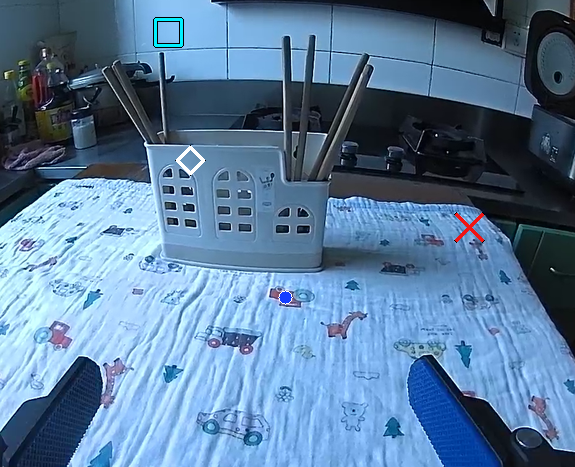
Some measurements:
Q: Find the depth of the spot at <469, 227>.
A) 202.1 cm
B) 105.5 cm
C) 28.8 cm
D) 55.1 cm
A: D) 55.1 cm
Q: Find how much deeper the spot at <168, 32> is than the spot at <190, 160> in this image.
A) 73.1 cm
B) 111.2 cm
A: A) 73.1 cm
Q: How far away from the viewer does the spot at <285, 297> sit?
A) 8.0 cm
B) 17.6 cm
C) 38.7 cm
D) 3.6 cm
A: C) 38.7 cm
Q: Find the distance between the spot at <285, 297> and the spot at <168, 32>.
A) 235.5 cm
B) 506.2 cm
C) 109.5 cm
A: C) 109.5 cm
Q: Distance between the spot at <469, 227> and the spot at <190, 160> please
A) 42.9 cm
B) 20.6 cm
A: A) 42.9 cm
